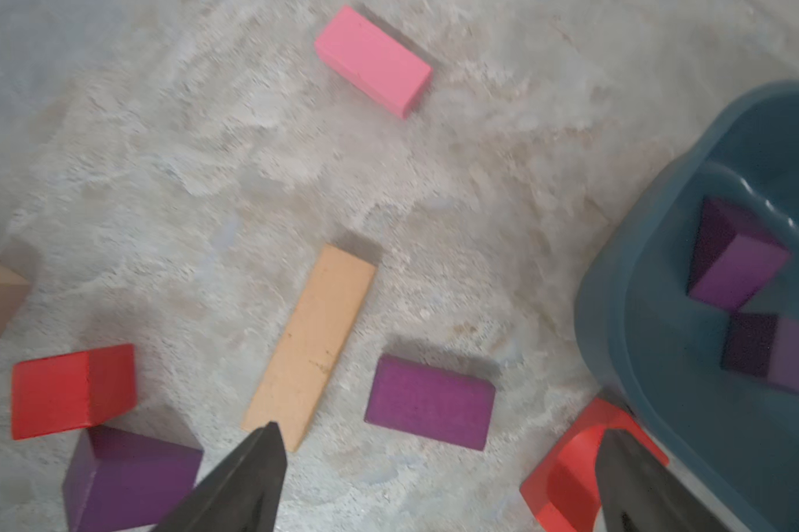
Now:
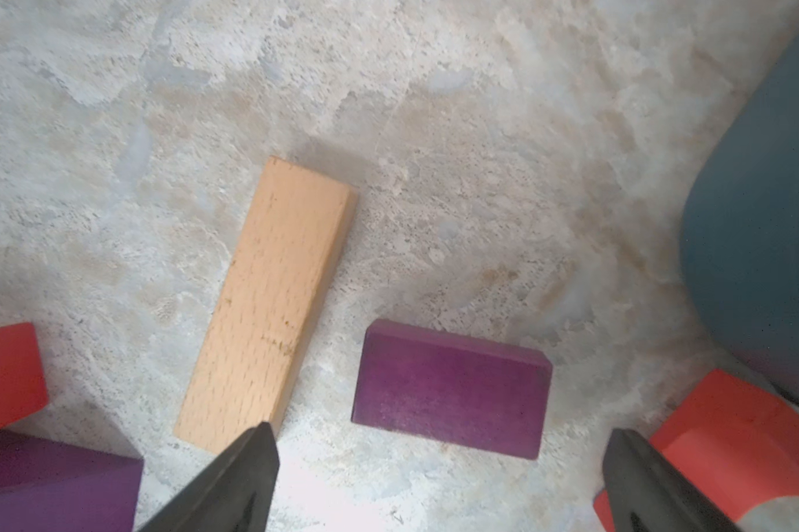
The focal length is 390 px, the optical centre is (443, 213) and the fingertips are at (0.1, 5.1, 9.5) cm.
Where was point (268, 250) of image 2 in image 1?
[319, 303]
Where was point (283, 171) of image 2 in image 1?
[333, 252]
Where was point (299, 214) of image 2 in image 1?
[340, 280]
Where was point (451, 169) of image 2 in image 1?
[437, 258]
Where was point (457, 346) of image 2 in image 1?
[435, 374]
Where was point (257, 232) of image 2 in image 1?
[312, 290]
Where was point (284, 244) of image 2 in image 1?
[330, 299]
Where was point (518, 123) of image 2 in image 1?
[480, 232]
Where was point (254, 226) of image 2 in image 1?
[311, 287]
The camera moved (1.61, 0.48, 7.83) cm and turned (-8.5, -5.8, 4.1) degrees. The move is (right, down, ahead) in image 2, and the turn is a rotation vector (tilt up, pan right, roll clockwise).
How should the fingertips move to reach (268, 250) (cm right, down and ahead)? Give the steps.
Match in image 1: (319, 303)
Lens distortion: small
Corrected for the turn = (319, 303) rotated by (8.5, 5.8, -4.1) degrees = (368, 249)
Disparity in x = 368 - 268 = 100 px
Pixels from centre = 368 - 443 = -75 px
Depth = (focal length · move right - pixels from centre · move ahead) / disparity = (390 · 1.61 - (-75) · 7.83) / 100 = (627.9 - (-587.25)) / 100 = 1215.15 / 100 = 12.2 cm
Right of the camera = (x - centre x) · depth / focal length = (268 - 443) · 12.2 / 390 = -5.5 cm
Down from the camera = (y - centre y) · depth / focal length = (250 - 213) · 12.2 / 390 = 1.2 cm
From the fingertips = (right, down, depth) - fingertips = (-5.5, 1.2, 12.2) - (0.1, 5.1, 9.5) = (-5.6, -3.9, 2.7) cm
Between the fingers? no
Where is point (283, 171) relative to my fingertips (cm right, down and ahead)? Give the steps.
Match in image 1: (333, 252)
Lens distortion: small
Corrected for the turn = (333, 252) rotated by (8.5, 5.8, -4.1) degrees = (376, 200)
Disparity in x = 376 - 283 = 93 px
Pixels from centre = 376 - 443 = -67 px
Depth = (focal length · move right - pixels from centre · move ahead) / disparity = (390 · 1.61 - (-67) · 7.83) / 93 = (627.9 - (-524.61)) / 93 = 1152.51 / 93 = 12.4 cm
Right of the camera = (x - centre x) · depth / focal length = (283 - 443) · 12.4 / 390 = -5.1 cm
Down from the camera = (y - centre y) · depth / focal length = (171 - 213) · 12.4 / 390 = -1.3 cm
From the fingertips = (right, down, depth) - fingertips = (-5.1, -1.3, 12.4) - (0.1, 5.1, 9.5) = (-5.2, -6.4, 2.9) cm
Between the fingers? no
